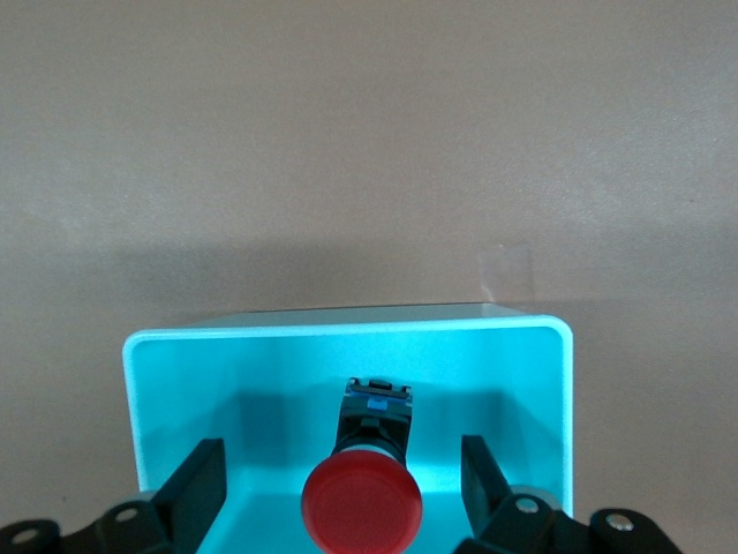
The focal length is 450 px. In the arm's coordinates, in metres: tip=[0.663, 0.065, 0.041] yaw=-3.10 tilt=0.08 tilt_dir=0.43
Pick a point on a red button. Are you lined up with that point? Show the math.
Red button: pixel (362, 504)
Where the gripper would land: (344, 451)
Offset right in the image ≈ 0.009 m
Offset up in the image ≈ -0.004 m
Image right, in the arm's axes = (cos(yaw), sin(yaw)) = (cos(-3.10), sin(-3.10)) = (-0.999, -0.042)
Image up, in the arm's axes = (-sin(yaw), cos(yaw)) = (0.042, -0.999)
Move = offset right × image right + offset up × image up = 0.009 × (-0.999, -0.042) + (-0.004) × (0.042, -0.999) = (-0.009, 0.004) m
Target = tip + move = (0.663, 0.065) + (-0.009, 0.004) = (0.654, 0.069) m
Length of the move = √((-0.009)² + 0.004²) = 0.010 m
Lined up (within 0.02 m)? 0.010 < 0.02, so yes
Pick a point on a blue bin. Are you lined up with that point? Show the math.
Blue bin: pixel (251, 380)
Where the gripper would land: (344, 451)
Offset right in the image ≈ -0.054 m
Offset up in the image ≈ 0.008 m
Image right, in the arm's axes = (cos(yaw), sin(yaw)) = (cos(-3.10), sin(-3.10)) = (-0.999, -0.042)
Image up, in the arm's axes = (-sin(yaw), cos(yaw)) = (0.042, -0.999)
Move = offset right × image right + offset up × image up = -0.054 × (-0.999, -0.042) + 0.008 × (0.042, -0.999) = (0.054, -0.006) m
Target = tip + move = (0.663, 0.065) + (0.054, -0.006) = (0.717, 0.059) m
Length of the move = √(0.054² + (-0.006)²) = 0.054 m
Lined up (within 0.02 m)? 0.054 ≥ 0.02, so no
